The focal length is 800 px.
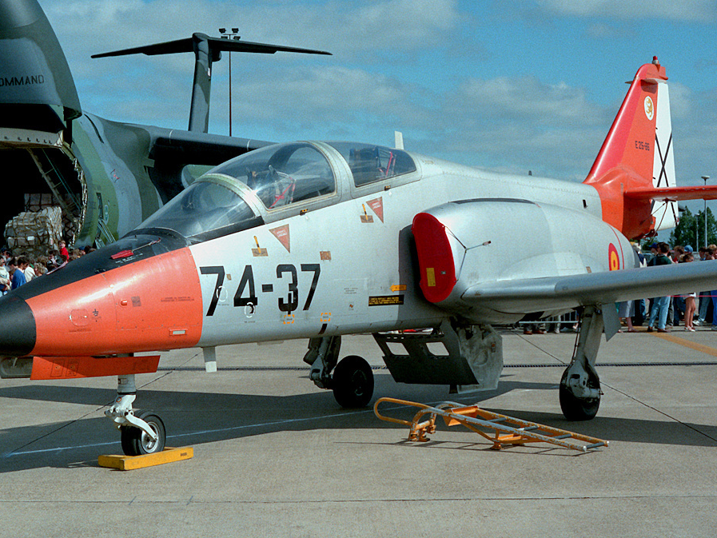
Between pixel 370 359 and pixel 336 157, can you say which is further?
pixel 370 359

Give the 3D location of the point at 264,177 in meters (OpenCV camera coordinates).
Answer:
(-0.76, -0.74, 6.47)

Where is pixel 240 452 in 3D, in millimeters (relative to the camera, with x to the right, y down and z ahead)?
(-970, 1510, 6564)

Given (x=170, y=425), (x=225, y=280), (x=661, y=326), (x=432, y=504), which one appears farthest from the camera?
(x=661, y=326)

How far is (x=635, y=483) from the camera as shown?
5484 mm

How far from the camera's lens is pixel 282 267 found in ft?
20.8

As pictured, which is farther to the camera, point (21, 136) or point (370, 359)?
point (21, 136)

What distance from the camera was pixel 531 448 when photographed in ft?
22.1

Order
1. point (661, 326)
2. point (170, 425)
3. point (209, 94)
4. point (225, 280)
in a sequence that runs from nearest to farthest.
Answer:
point (225, 280)
point (170, 425)
point (661, 326)
point (209, 94)

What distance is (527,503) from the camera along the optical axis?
4999 mm

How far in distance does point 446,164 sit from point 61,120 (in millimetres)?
11004

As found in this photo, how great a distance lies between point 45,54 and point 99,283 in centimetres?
1113

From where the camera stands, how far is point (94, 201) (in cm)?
1785

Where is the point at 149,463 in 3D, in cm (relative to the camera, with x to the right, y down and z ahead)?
(-159, 148, 601)

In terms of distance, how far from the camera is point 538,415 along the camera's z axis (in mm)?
8266

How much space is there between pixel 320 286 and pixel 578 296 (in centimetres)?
243

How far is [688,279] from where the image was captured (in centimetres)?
694

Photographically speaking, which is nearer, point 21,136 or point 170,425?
point 170,425

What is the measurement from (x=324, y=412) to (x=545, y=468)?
3.15 metres

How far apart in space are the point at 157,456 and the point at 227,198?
81.6 inches

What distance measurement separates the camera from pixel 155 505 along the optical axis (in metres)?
4.98

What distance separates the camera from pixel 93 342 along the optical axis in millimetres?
5261

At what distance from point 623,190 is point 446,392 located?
425cm
